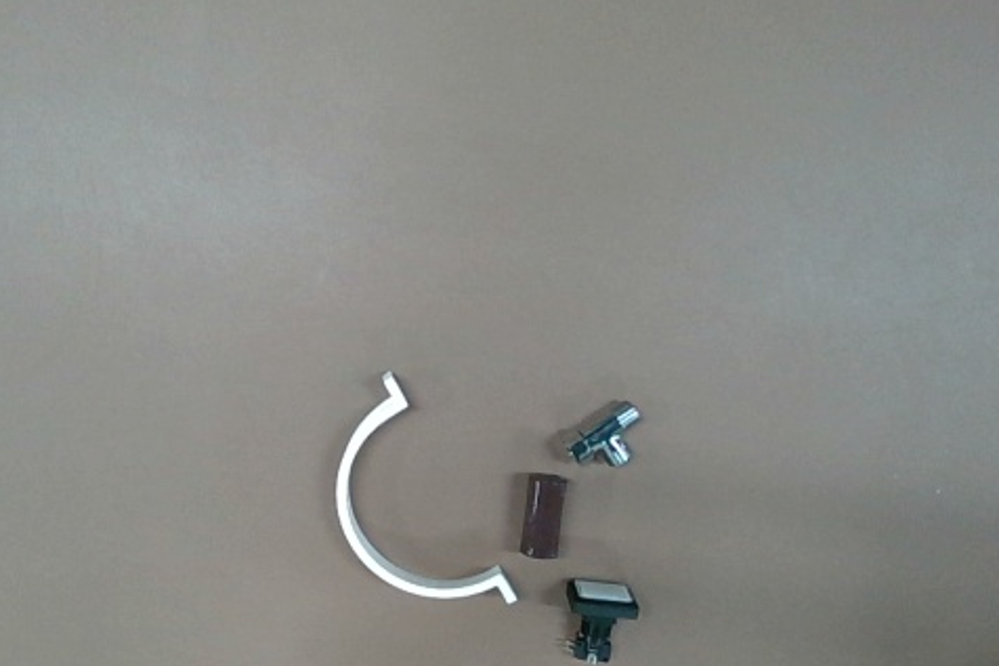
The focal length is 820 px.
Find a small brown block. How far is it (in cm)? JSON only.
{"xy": [542, 513], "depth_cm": 61.7}
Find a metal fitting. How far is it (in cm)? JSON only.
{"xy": [607, 433], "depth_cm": 61.0}
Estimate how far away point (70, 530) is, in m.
0.65
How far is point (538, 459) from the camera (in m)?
0.63
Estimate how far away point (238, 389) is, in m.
0.63
